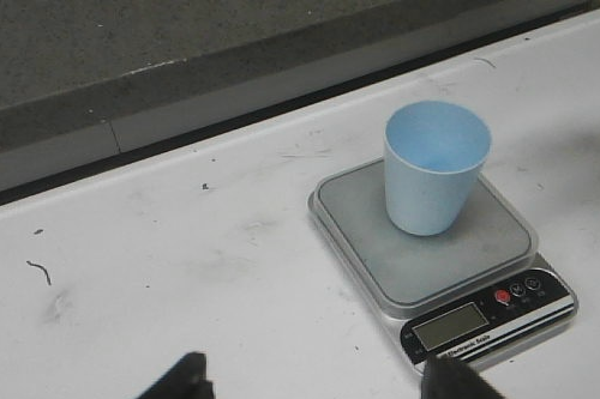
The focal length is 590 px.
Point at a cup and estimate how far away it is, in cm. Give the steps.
Location: (437, 140)
Endpoints: (437, 101), (437, 233)
Apparent size = 233 - 101 = 132 px
Actual size ≈ 9.8 cm
Distance = focal length × actual size / apparent size = 590 × 9.8 / 132 = 43.8 cm
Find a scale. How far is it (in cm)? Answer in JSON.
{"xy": [469, 292], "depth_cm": 44.8}
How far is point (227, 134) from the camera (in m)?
0.59
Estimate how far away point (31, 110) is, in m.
0.47
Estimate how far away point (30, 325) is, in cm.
45.4
